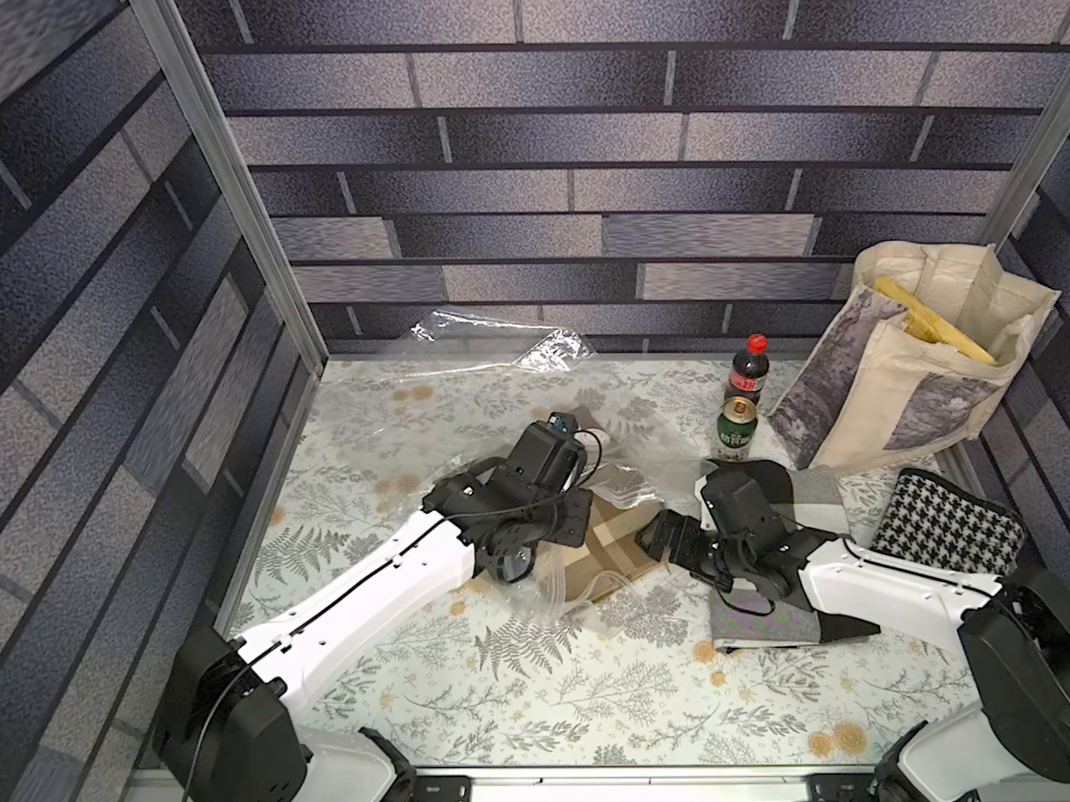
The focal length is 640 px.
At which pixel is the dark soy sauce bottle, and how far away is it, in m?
(749, 375), 1.070 m
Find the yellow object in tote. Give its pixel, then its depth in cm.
(917, 320), 93.3 cm
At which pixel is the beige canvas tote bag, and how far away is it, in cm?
(932, 334), 92.0 cm
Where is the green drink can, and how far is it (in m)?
(737, 423), 0.992 m
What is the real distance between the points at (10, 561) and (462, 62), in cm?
76.9
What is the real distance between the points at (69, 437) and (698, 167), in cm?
88.5
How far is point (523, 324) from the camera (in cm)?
119.2
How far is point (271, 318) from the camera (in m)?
1.119
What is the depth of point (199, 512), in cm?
91.2
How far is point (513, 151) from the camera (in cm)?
95.8
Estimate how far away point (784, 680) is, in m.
0.853
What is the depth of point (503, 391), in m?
1.184
